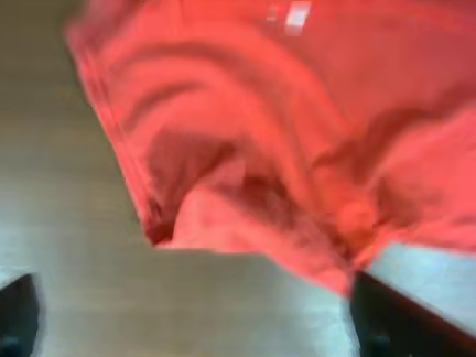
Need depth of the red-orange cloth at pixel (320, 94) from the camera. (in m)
0.307 m

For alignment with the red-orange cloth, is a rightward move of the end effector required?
yes

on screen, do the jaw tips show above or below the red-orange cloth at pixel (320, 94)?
below

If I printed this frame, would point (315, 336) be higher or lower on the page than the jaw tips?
lower

